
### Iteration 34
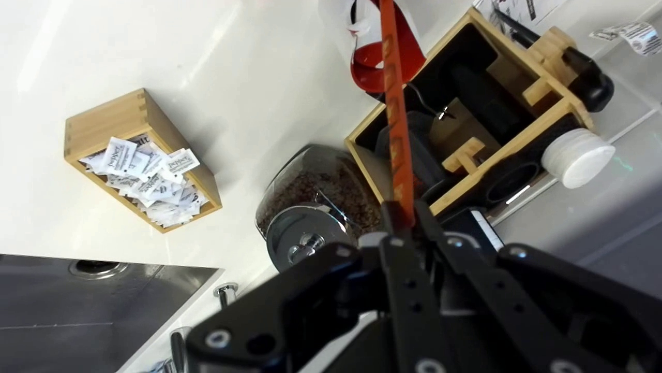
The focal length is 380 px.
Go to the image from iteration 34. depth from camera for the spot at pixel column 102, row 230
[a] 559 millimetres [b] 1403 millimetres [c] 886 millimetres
a
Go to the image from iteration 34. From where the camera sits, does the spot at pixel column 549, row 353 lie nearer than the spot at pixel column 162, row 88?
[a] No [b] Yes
b

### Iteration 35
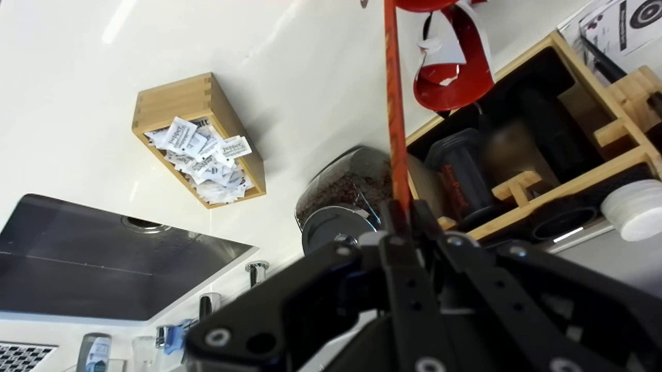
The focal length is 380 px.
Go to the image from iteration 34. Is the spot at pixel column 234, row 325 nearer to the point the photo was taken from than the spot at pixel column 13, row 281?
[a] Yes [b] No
a
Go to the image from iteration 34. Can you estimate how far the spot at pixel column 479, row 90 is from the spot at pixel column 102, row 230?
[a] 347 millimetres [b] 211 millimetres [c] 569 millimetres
c
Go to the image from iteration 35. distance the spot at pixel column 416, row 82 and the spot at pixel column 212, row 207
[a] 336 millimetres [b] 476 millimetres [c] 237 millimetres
a
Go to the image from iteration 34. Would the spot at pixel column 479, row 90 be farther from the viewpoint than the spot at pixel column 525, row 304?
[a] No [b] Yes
b
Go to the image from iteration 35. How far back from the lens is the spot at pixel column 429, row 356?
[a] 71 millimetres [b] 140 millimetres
a
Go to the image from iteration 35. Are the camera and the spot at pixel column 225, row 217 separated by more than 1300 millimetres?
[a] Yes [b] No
b
